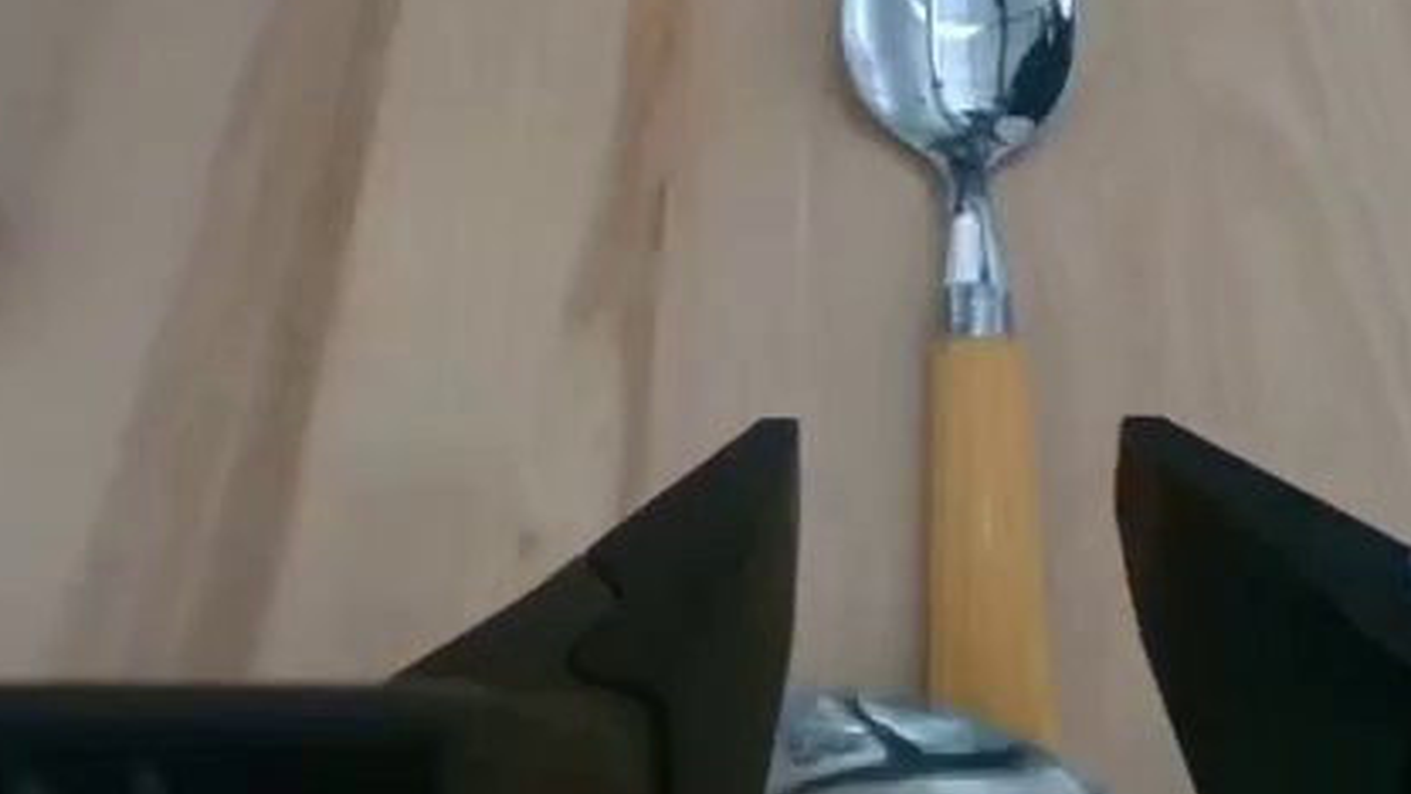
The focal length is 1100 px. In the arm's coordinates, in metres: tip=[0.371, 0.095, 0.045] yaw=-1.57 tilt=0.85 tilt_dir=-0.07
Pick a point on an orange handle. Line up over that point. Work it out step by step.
Orange handle: pixel (992, 683)
Going straight down, the gripper lands at: (908, 561)
Offset right in the picture ≈ 0.010 m
Offset up in the picture ≈ -0.017 m
Picture right, in the arm's axes = (cos(yaw), sin(yaw)) = (cos(-1.57), sin(-1.57)) = (0.001, -1.000)
Picture up, in the arm's axes = (-sin(yaw), cos(yaw)) = (1.000, 0.001)
Move = offset right · picture right + offset up · picture up = 0.010 · (0.001, -1.000) + (-0.017) · (1.000, 0.001) = (-0.017, -0.010) m
New position = tip + move = (0.371, 0.095) + (-0.017, -0.010) = (0.354, 0.085) m
Distance to move = √((-0.017)² + (-0.010)²) = 0.01972 m
Already lined up (within 0.02 m)? 0.01972 < 0.02, so yes
